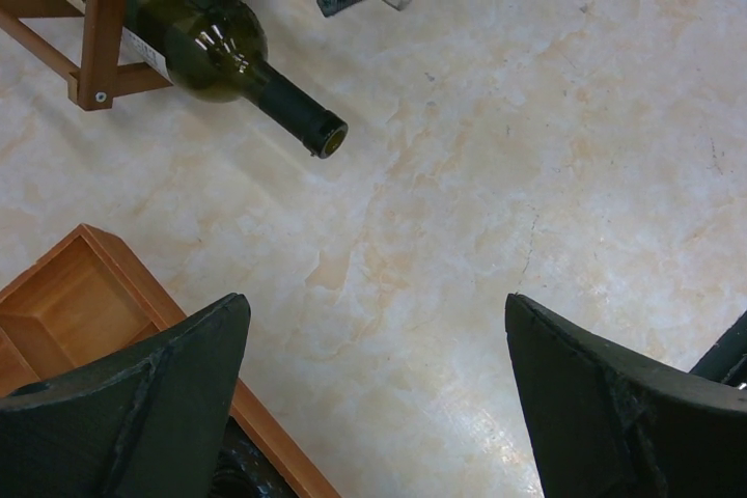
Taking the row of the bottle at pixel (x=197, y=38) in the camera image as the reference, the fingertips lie below it.
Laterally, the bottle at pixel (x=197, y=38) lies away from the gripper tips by 114 millimetres to the left.
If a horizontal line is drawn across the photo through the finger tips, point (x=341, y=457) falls below it.
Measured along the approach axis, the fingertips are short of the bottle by 206 millimetres.
